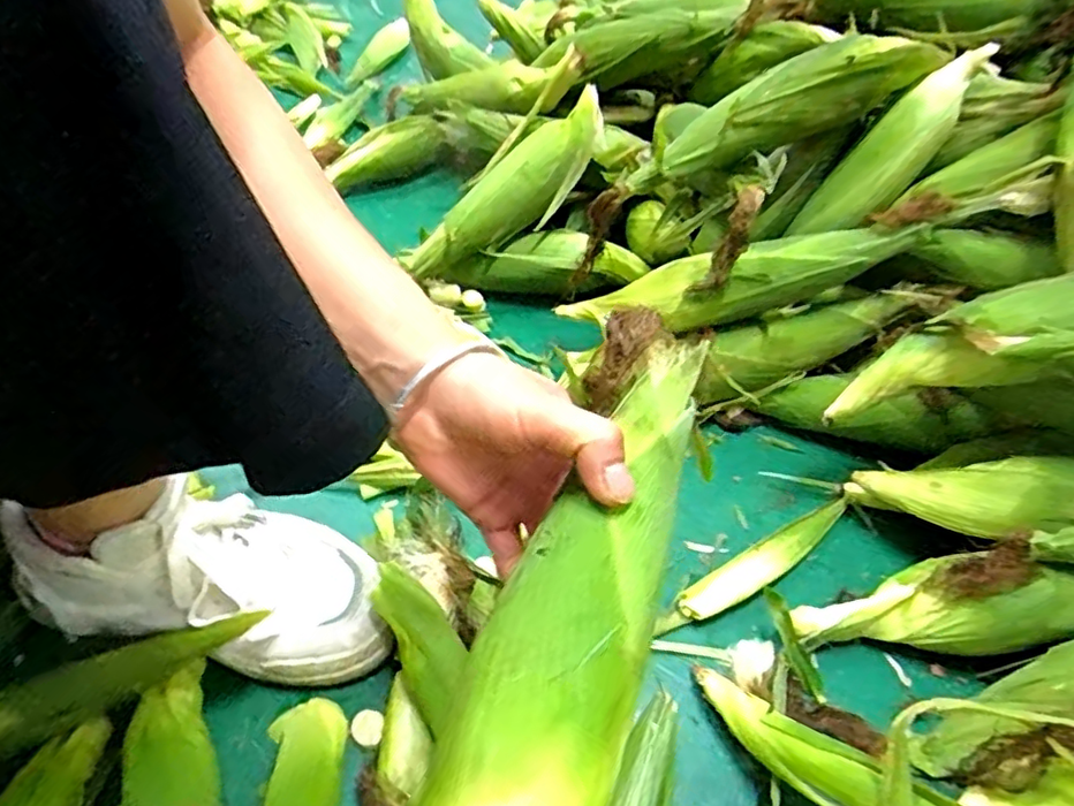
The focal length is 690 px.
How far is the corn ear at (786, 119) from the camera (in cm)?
57.7
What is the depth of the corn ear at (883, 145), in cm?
60.0
